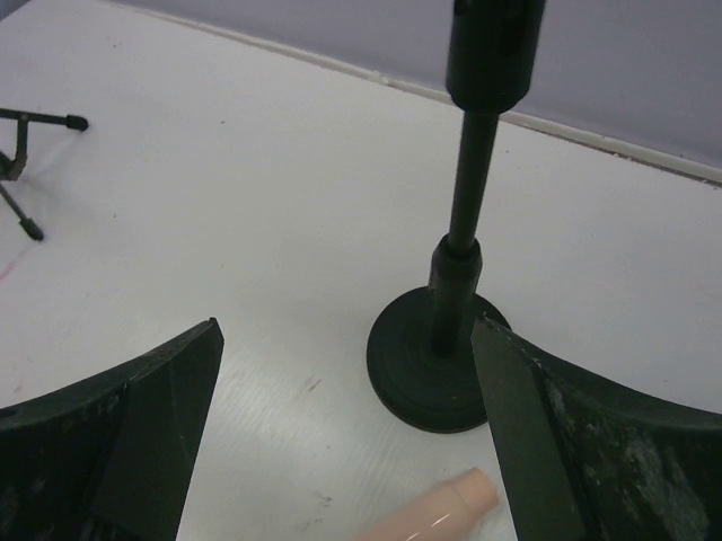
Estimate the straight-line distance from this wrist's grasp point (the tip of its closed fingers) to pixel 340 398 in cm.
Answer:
18.8

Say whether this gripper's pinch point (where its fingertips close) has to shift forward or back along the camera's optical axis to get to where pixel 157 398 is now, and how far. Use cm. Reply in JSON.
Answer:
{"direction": "back", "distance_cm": 4.6}

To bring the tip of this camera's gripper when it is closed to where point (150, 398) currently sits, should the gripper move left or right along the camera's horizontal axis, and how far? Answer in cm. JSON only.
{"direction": "left", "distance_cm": 4.2}

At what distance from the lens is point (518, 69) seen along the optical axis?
114mm

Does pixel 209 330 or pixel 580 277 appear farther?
pixel 580 277

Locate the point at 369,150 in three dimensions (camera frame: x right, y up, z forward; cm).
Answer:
(0.5, 12.2, 44.2)

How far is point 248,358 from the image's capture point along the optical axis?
0.34 metres

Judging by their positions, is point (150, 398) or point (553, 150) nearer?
point (150, 398)

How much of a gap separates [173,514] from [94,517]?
1.45 inches

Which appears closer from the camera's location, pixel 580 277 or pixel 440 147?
pixel 580 277

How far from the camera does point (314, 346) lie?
345 mm

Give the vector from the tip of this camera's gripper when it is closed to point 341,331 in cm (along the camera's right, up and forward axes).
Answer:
(-1.2, -2.7, 19.9)

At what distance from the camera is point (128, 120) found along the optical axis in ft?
1.65

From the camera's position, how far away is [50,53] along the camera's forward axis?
0.59 meters

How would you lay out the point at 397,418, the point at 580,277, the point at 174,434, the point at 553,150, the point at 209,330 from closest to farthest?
the point at 174,434
the point at 209,330
the point at 397,418
the point at 580,277
the point at 553,150

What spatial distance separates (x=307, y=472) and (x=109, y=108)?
473 mm

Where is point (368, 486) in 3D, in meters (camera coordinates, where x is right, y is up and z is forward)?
(0.003, -0.141, 0.291)

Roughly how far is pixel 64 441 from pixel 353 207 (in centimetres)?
35.0

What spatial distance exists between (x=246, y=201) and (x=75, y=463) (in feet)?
1.22

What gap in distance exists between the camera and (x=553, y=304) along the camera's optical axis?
34.2 cm

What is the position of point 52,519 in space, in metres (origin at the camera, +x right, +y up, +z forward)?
(-0.049, -0.039, 0.069)

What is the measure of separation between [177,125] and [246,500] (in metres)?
0.39

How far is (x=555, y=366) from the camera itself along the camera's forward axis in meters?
0.10

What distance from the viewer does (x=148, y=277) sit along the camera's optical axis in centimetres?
39.2

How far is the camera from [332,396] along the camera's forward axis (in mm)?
324

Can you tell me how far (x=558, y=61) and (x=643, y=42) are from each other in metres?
0.07

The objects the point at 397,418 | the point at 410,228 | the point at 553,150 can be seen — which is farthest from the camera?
the point at 553,150
